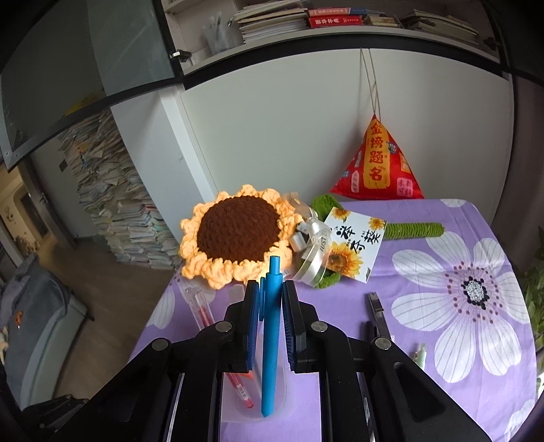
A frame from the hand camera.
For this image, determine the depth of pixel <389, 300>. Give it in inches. 8.5
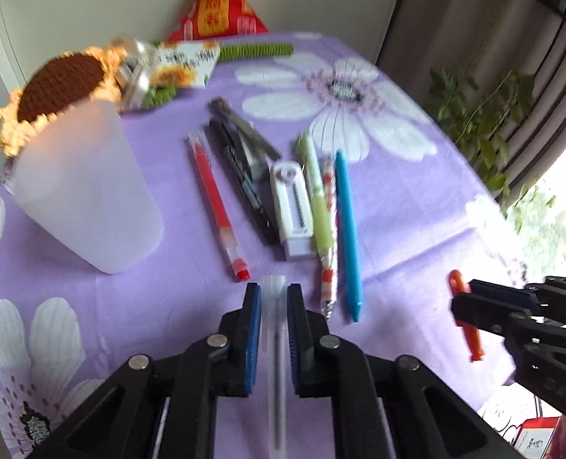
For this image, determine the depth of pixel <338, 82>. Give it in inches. 11.7
